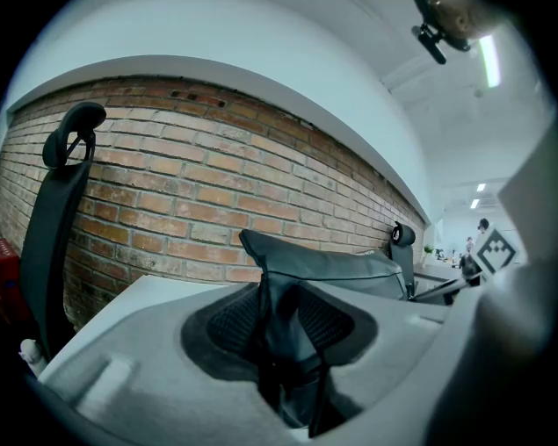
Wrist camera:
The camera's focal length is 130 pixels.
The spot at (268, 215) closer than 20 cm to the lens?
no
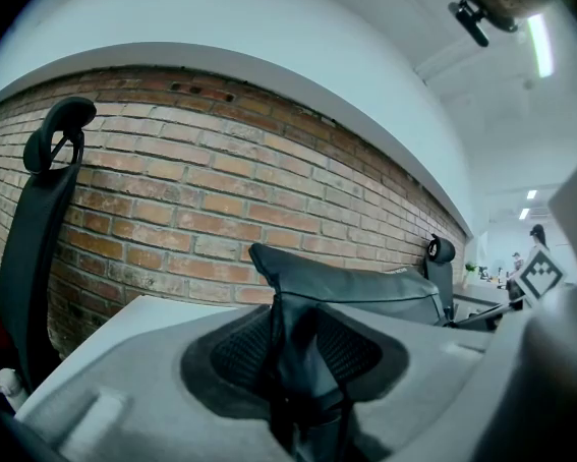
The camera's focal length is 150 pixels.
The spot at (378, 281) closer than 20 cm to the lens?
yes
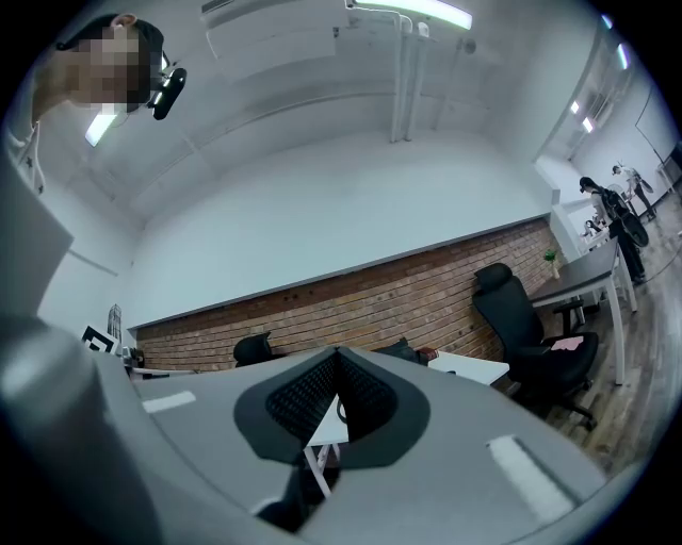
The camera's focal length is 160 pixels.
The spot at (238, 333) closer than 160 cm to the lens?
yes
